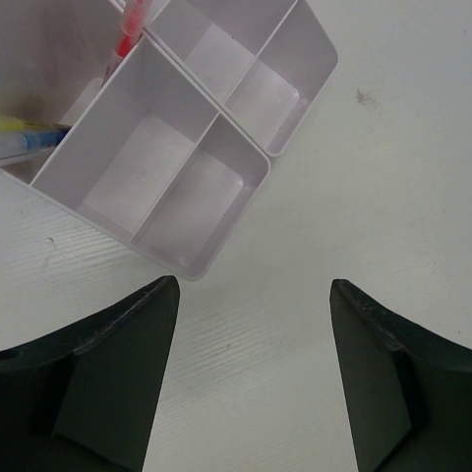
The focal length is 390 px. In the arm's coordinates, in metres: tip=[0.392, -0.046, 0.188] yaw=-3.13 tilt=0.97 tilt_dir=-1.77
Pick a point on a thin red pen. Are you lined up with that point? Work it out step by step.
Thin red pen: pixel (130, 25)
Spot straight below the gripper: (199, 274)
Error right in the image ≈ -0.051 m
Error up in the image ≈ 0.118 m
Image right, in the arm's axes = (cos(yaw), sin(yaw)) = (cos(-3.13), sin(-3.13)) = (-1.000, -0.012)
Image up, in the arm's axes = (-sin(yaw), cos(yaw)) = (0.012, -1.000)
Move = error right × image right + error up × image up = -0.051 × (-1.000, -0.012) + 0.118 × (0.012, -1.000) = (0.052, -0.117) m
Goal = tip + move = (0.392, -0.046) + (0.052, -0.117) = (0.444, -0.163) m
Distance to move = √(0.052² + (-0.117)²) = 0.128 m
Lined up (within 0.02 m)? 0.128 ≥ 0.02, so no
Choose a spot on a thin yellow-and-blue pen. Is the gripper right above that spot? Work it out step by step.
Thin yellow-and-blue pen: pixel (7, 138)
Spot straight below the gripper: (199, 274)
Error right in the image ≈ -0.100 m
Error up in the image ≈ 0.062 m
Image right, in the arm's axes = (cos(yaw), sin(yaw)) = (cos(-3.13), sin(-3.13)) = (-1.000, -0.012)
Image up, in the arm's axes = (-sin(yaw), cos(yaw)) = (0.012, -1.000)
Move = error right × image right + error up × image up = -0.100 × (-1.000, -0.012) + 0.062 × (0.012, -1.000) = (0.101, -0.061) m
Goal = tip + move = (0.392, -0.046) + (0.101, -0.061) = (0.493, -0.107) m
Distance to move = √(0.101² + (-0.061)²) = 0.118 m
Lined up (within 0.02 m)? 0.118 ≥ 0.02, so no
